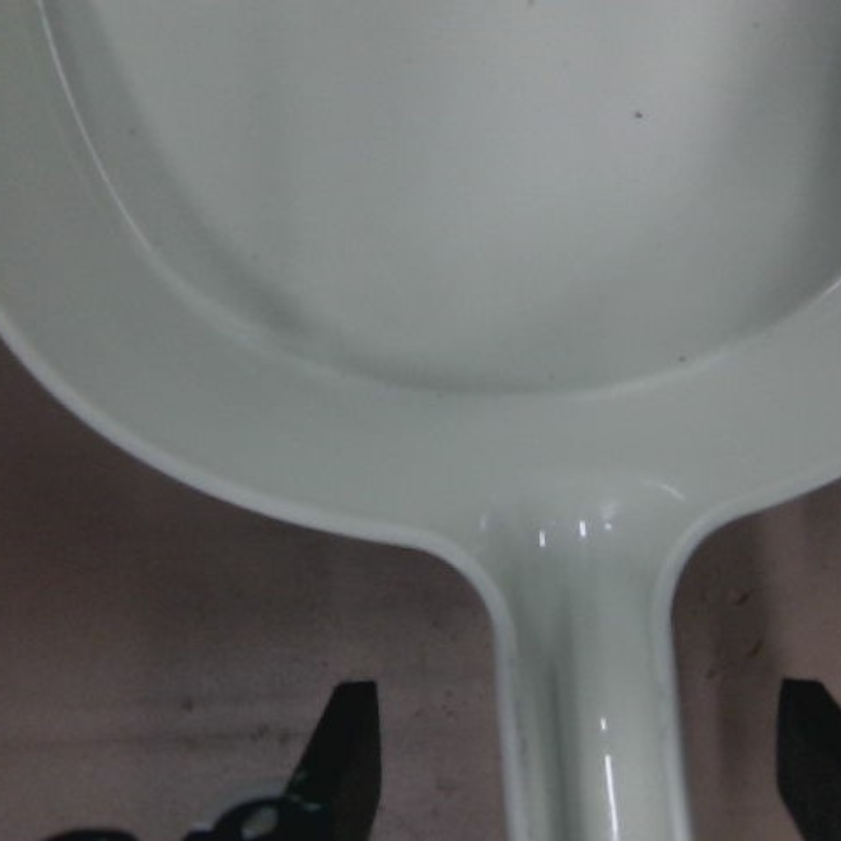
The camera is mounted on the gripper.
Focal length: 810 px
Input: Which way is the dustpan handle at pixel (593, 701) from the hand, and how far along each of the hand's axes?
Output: 0.0 inches to the right; 0.7 inches up; 1.3 inches back
